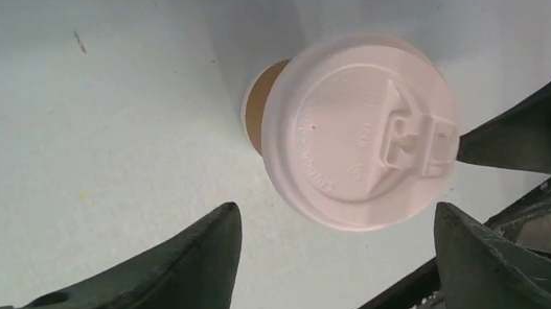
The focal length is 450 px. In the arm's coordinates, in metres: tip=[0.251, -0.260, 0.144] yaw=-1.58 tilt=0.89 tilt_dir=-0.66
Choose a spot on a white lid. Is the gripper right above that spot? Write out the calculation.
White lid: pixel (362, 115)
Where the gripper would land: (269, 181)
Offset right in the picture ≈ 0.034 m
Offset up in the picture ≈ 0.026 m
Picture right, in the arm's axes = (cos(yaw), sin(yaw)) = (cos(-1.58), sin(-1.58)) = (-0.009, -1.000)
Picture up, in the arm's axes = (-sin(yaw), cos(yaw)) = (1.000, -0.009)
Move = offset right × picture right + offset up × picture up = 0.034 × (-0.009, -1.000) + 0.026 × (1.000, -0.009) = (0.026, -0.034) m
Target = tip + move = (0.251, -0.260) + (0.026, -0.034) = (0.277, -0.294) m
Length of the move = √(0.026² + (-0.034)²) = 0.043 m
Lined up (within 0.02 m)? 0.043 ≥ 0.02, so no
